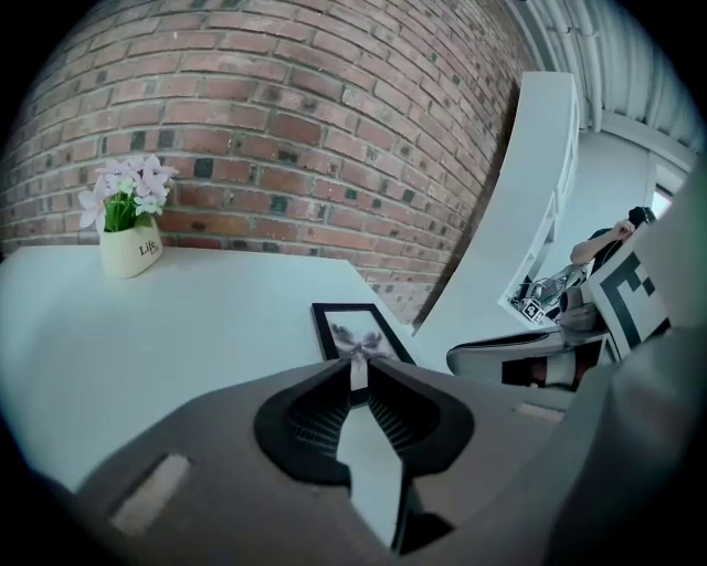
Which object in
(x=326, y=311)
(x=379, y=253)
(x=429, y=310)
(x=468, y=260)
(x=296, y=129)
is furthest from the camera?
(x=429, y=310)

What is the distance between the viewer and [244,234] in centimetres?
34.1

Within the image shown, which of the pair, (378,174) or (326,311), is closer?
(326,311)

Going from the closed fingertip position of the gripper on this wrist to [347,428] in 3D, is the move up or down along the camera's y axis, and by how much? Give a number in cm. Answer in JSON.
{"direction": "down", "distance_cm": 8.2}

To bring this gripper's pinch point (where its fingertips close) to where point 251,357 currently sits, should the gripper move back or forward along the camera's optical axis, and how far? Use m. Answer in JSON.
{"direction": "forward", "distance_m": 0.042}

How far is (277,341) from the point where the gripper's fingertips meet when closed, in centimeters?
12.6

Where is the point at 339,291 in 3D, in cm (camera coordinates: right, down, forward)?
(-3.1, 2.1, 31.7)

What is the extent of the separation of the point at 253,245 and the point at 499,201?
2.915 ft

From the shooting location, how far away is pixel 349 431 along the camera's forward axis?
0.120 meters

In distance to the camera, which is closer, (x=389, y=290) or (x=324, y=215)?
(x=324, y=215)

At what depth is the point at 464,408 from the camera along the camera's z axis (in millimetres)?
43

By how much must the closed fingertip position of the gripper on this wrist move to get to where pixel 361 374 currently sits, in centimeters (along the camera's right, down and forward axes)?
(-0.2, 5.0, 5.9)

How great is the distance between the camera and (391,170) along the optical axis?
1.328 feet

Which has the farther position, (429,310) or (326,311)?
(429,310)

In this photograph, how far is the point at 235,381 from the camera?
124mm

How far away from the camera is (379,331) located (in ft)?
0.779

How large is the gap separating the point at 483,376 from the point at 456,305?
2.290ft

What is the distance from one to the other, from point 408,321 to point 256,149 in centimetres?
96.6

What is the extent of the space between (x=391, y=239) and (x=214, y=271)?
486mm

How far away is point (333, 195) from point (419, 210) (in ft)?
0.997

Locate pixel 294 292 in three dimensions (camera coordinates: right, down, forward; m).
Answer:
(-0.105, 0.021, 0.273)

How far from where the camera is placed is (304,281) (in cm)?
31.1

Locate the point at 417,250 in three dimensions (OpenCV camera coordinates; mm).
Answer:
(238, -116, 622)

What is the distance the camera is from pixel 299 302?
255 millimetres

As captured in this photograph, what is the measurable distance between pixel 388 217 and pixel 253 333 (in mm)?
457

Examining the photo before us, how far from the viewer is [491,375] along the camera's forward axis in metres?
0.102

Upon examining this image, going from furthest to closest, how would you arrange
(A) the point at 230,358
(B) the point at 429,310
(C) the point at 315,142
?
(B) the point at 429,310 → (C) the point at 315,142 → (A) the point at 230,358
